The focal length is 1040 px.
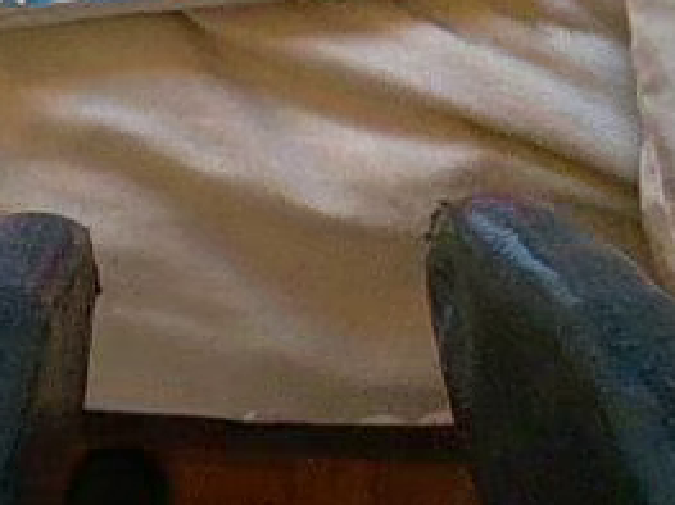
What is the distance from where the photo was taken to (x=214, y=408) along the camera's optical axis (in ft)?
0.90

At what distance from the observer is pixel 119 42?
24.6 centimetres

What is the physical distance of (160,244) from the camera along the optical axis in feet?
0.83

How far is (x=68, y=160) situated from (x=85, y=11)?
37 mm

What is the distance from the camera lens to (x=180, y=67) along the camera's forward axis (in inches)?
9.76

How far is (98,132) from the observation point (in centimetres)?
24.7

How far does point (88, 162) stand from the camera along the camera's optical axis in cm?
24.8

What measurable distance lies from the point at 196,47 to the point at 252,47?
0.046ft

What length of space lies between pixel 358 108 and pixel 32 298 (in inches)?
7.23

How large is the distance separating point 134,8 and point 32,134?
0.132ft

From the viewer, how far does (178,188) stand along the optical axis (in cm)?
25.0

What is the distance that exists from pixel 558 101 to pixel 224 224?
0.277 ft

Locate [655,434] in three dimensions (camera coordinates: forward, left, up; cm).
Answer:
(6.6, -1.9, -1.1)

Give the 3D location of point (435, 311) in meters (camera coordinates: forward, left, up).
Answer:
(0.108, -0.010, -0.006)

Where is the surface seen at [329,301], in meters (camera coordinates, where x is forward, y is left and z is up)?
(0.259, 0.003, -0.012)

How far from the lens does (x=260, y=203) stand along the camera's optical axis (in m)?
0.25

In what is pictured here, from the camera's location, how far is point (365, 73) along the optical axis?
248 millimetres
